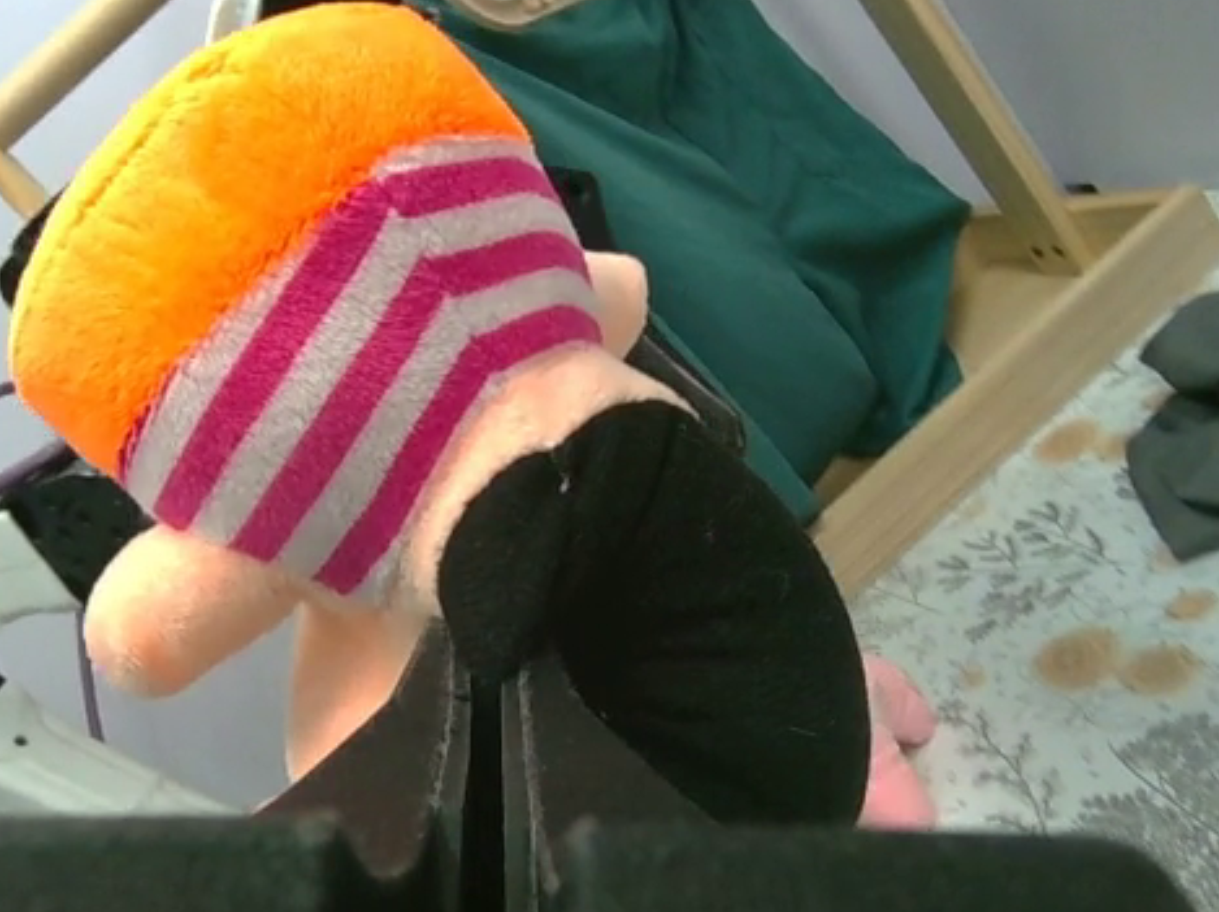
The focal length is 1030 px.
Prompt: Is the width of the pink-striped shirt at <297, 435> shorter than 0.02 m?
Response: No.

Prompt: Going from the doll at <313, 310> to the pink-striped shirt at <297, 435>, what are the camera-frame left/right, up/down and forward/back distances? Answer in m.
Response: Left 0.002 m, down 0.016 m, forward 0.002 m.

